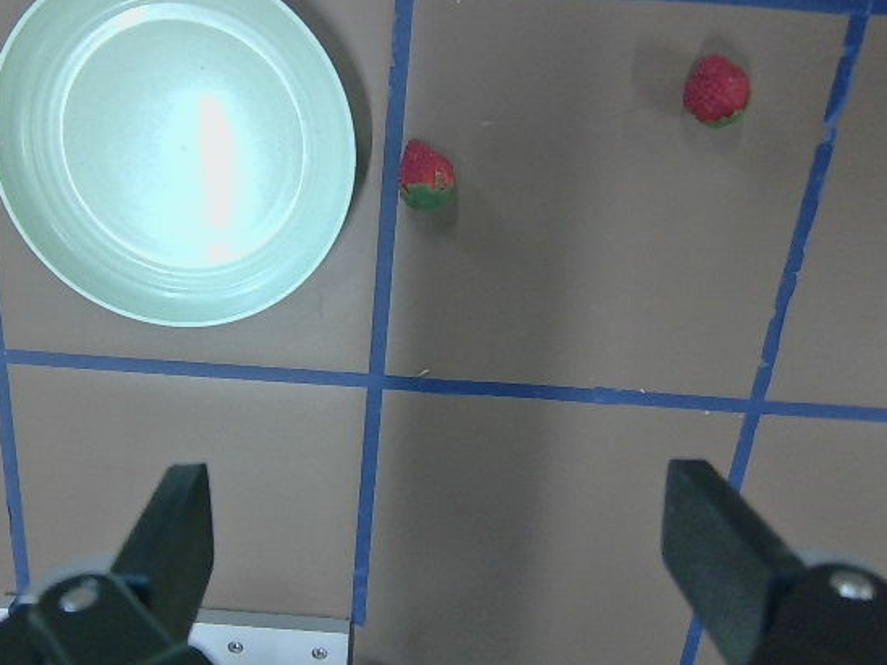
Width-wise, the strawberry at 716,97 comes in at 32 mm.
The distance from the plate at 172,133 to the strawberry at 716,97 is 287 mm.
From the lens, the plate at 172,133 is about 418 mm away.
